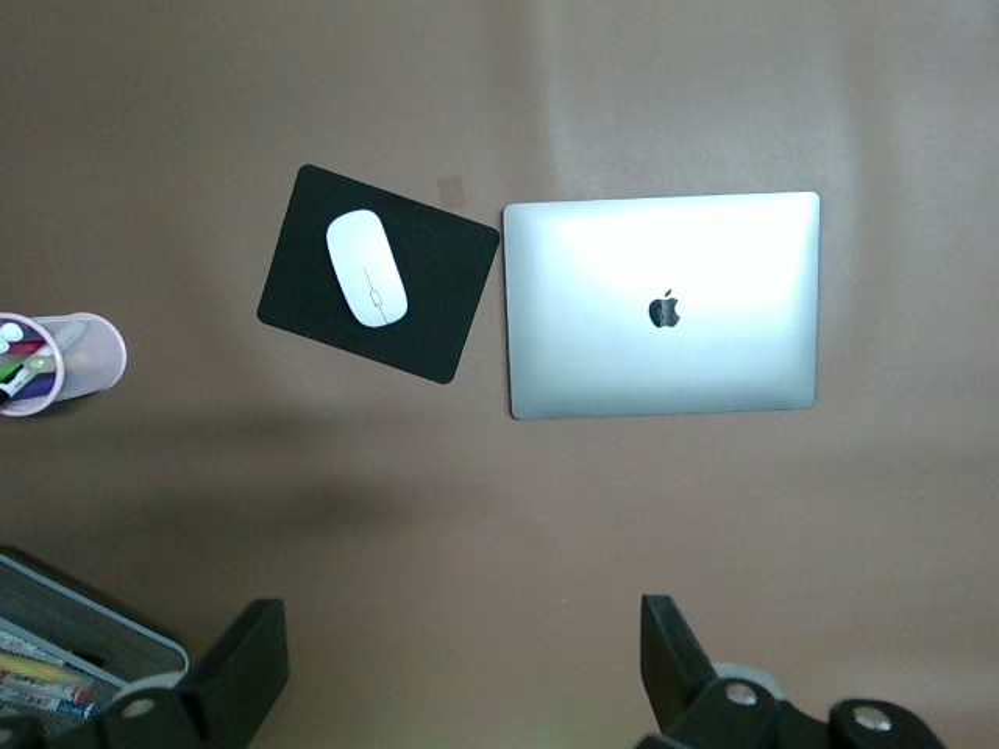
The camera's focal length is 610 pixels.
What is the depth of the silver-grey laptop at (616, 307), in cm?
59.4
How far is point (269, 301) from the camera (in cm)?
60.1
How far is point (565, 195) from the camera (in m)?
0.581
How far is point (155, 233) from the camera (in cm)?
59.4
